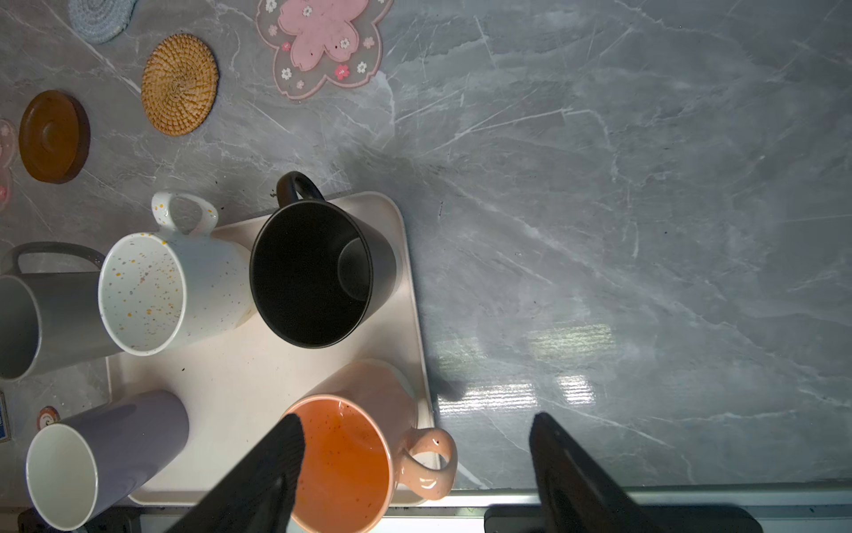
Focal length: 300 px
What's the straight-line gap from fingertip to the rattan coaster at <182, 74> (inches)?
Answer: 17.2in away.
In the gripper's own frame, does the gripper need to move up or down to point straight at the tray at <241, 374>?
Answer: Move down.
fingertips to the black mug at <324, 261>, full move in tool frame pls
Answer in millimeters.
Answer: Go 79mm left, 37mm down and 179mm forward.
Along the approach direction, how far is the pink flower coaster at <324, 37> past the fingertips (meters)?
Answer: 0.306m along the approach axis.
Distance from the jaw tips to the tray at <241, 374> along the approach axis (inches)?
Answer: 6.9in more.
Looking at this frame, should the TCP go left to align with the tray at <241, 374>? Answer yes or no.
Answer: yes
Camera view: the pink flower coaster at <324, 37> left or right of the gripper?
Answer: For the pink flower coaster at <324, 37>, it's left.
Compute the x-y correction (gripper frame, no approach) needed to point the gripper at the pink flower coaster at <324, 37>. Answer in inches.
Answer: Move the gripper 3.5in left and 5.4in up.
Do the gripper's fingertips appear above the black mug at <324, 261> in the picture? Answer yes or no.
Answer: No.
